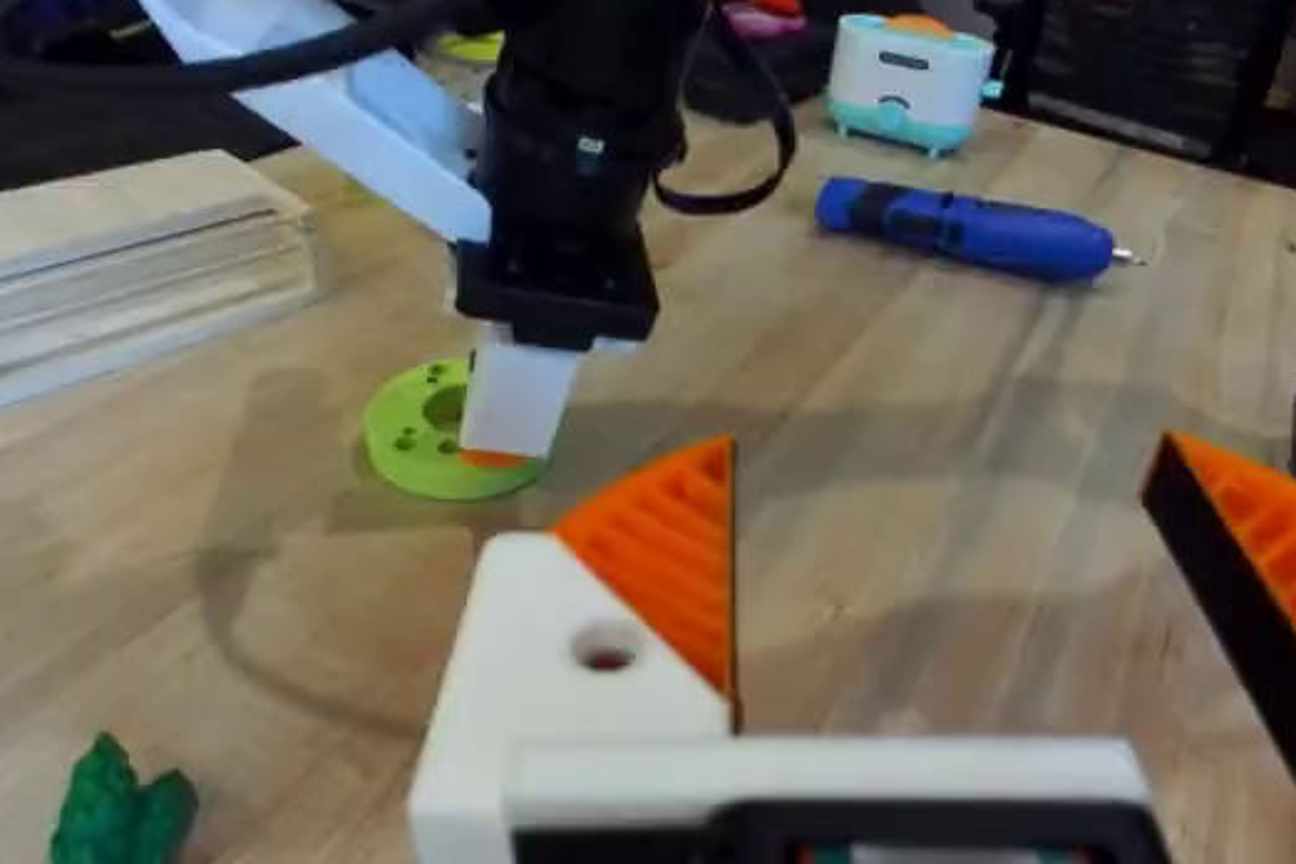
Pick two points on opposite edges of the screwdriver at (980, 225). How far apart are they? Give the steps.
Actual size ≈ 4.1 cm
Endpoints: (972, 262), (986, 202)
Apparent size = √((986 - 972)² + (262 - 202)²) = 62 px
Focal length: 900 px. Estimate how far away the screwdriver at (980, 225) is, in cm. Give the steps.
Depth = focal length · actual size / apparent size = 900 · 4.1 / 62 = 59.5 cm
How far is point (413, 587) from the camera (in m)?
0.358
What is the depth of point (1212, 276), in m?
0.665
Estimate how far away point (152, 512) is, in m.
0.374
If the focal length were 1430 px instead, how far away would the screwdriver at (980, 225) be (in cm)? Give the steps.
Depth = focal length · actual size / apparent size = 1430 · 4.1 / 62 = 94.6 cm
